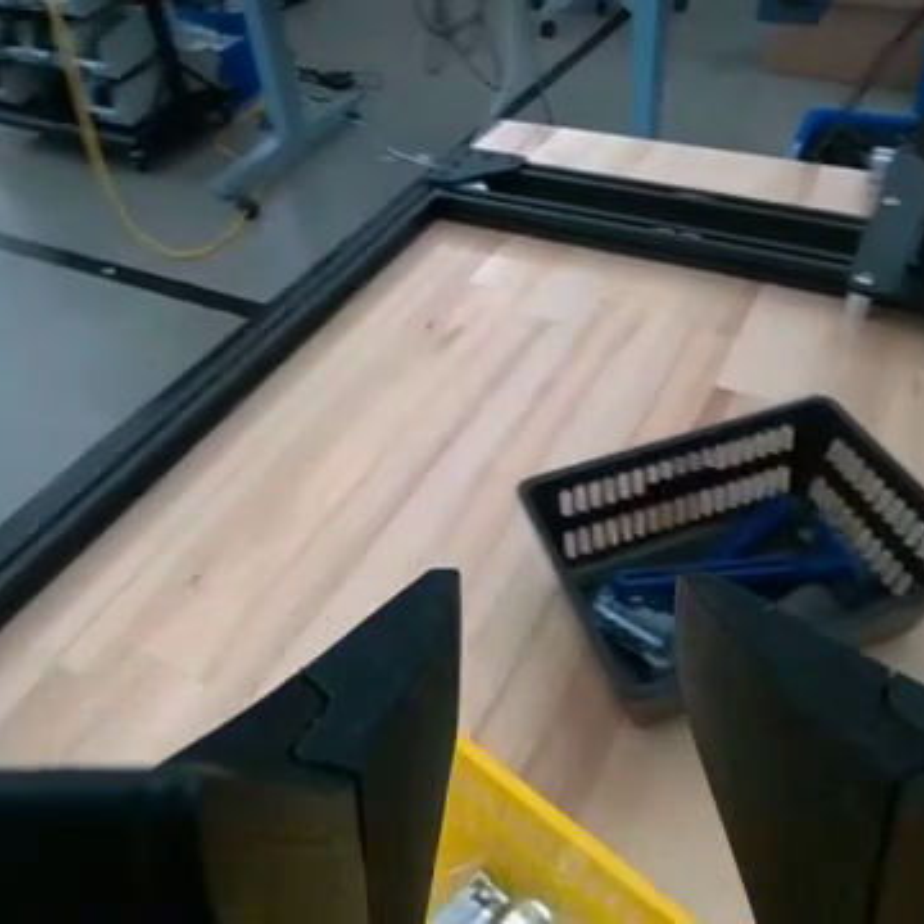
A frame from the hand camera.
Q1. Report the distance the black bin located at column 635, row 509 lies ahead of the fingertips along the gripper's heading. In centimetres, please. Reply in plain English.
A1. For the fingertips to be even with the black bin located at column 635, row 509, the arm must advance 25.4cm.

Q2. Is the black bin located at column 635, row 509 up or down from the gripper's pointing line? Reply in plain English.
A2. In gripper coordinates, the vertical direction toward the black bin located at column 635, row 509 is down.

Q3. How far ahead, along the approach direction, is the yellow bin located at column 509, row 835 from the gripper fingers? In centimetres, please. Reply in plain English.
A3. The gripper's remaining advance to be level with the yellow bin located at column 509, row 835 is 11.2cm.

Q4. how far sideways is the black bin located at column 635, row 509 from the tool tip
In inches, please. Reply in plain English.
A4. Measured sideways from the fingers, the position of the black bin located at column 635, row 509 is 2.0in right.

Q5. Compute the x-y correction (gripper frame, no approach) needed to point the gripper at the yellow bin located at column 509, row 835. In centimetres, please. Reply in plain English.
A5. In the end effector's frame, pointing the fingers straight at the yellow bin located at column 509, row 835 calls for a shift of 0.7cm left and 14.4cm down.

